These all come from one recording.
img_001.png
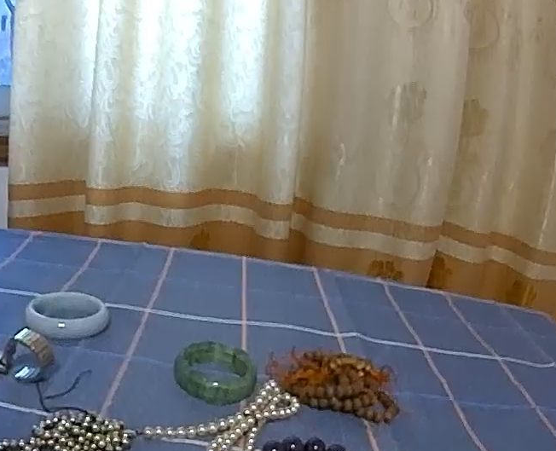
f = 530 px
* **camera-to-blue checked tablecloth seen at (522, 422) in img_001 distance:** 15.1 in.
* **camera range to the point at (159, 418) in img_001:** 12.0 in.
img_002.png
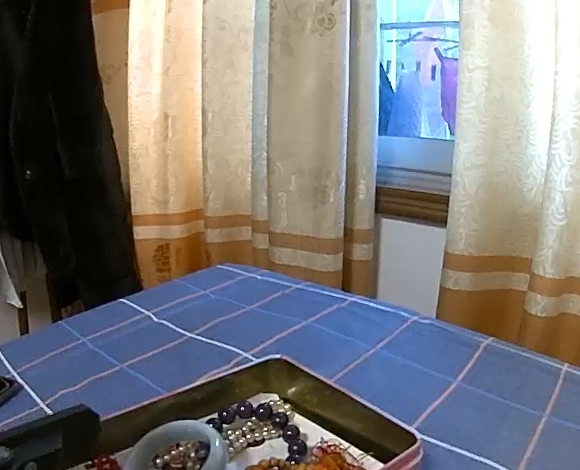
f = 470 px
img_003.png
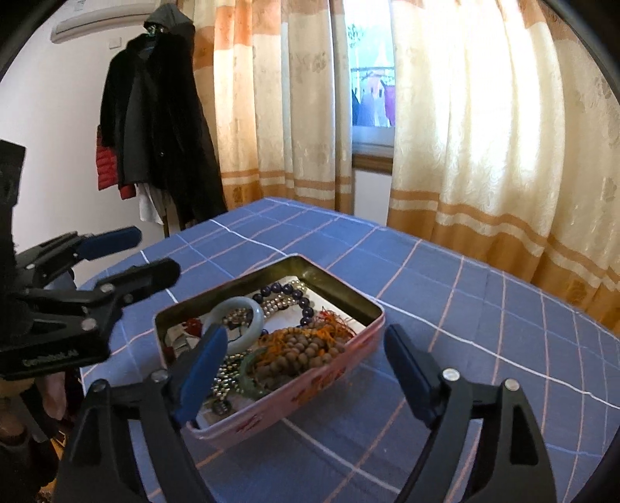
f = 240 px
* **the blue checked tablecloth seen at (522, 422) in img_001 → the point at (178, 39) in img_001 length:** 31.5 in.
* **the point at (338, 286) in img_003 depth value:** 10.4 in.
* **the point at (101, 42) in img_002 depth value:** 50.7 in.
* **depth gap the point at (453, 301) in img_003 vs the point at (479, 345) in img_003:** 2.6 in.
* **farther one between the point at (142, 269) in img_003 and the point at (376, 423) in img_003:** The point at (376, 423) in img_003.
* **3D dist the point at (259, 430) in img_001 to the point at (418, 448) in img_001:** 4.4 in.
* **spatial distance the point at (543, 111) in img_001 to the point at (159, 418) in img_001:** 42.2 in.
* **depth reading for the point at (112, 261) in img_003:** 41.9 in.
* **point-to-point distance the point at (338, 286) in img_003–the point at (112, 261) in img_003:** 55.3 in.
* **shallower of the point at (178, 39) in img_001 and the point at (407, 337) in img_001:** The point at (407, 337) in img_001.
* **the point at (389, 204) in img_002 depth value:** 38.5 in.
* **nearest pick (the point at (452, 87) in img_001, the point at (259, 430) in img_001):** The point at (259, 430) in img_001.
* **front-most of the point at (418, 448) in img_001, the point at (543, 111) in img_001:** The point at (418, 448) in img_001.
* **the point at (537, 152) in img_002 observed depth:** 28.2 in.
